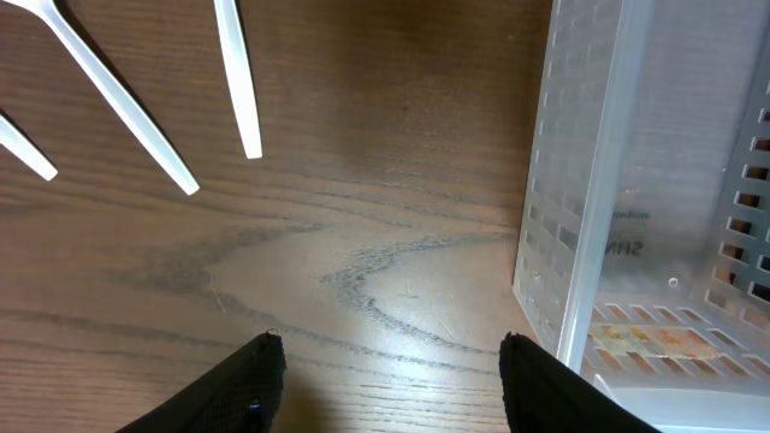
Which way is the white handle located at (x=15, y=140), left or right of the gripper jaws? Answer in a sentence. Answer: Aligning the TCP with the white handle located at (x=15, y=140) requires a shift to the left.
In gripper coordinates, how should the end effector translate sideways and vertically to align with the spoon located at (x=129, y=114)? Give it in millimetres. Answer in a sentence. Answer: To center the spoon located at (x=129, y=114) on the tool axis, the gripper moves 128 millimetres to the left and 33 millimetres up.
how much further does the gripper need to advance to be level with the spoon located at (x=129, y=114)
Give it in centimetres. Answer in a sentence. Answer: The approach-axis offset between the TCP and the spoon located at (x=129, y=114) is 12.4 centimetres.
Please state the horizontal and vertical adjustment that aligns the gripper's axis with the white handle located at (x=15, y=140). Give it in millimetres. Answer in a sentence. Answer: Aligning the claw with the white handle located at (x=15, y=140) in the gripper's frame takes 187 millimetres to the left and 21 millimetres up.
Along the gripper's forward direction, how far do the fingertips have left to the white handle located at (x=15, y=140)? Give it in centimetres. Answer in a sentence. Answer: Only counting the approach direction, the white handle located at (x=15, y=140) is forward of the fingertip plane by 12.1 centimetres.
